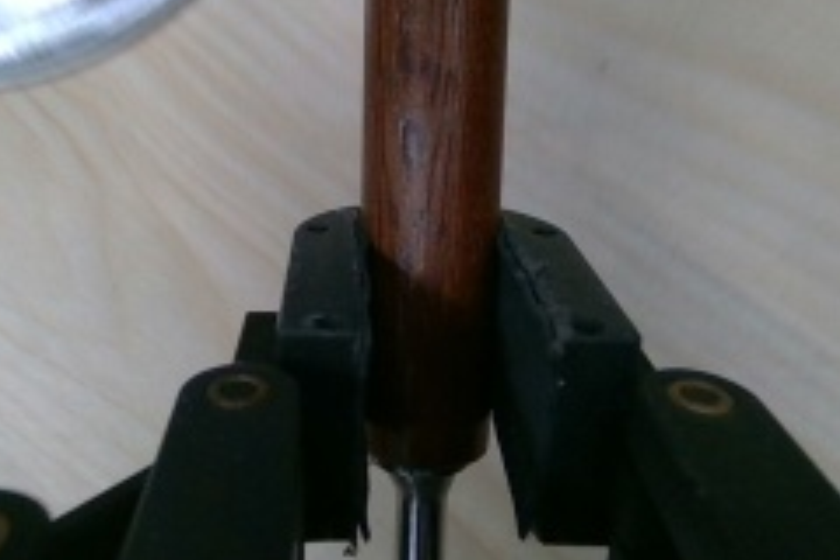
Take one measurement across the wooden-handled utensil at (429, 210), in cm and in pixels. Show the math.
Physical size ≈ 1.6 cm
Edge pixels: (362, 208), (499, 213)
Size in the image = √((499 − 362)² + (213 − 208)²) = 137 px
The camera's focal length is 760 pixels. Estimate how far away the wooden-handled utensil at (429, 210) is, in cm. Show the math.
Distance = focal length × physical size ÷ size in the image = 760 × 1.6 ÷ 137 = 8.9 cm
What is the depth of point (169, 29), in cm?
16.5
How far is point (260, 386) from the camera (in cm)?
7.0
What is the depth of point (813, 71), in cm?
15.6
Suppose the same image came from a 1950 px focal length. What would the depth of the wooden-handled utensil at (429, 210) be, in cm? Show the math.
Distance = focal length × physical size ÷ size in the image = 1950 × 1.6 ÷ 137 = 22.8 cm
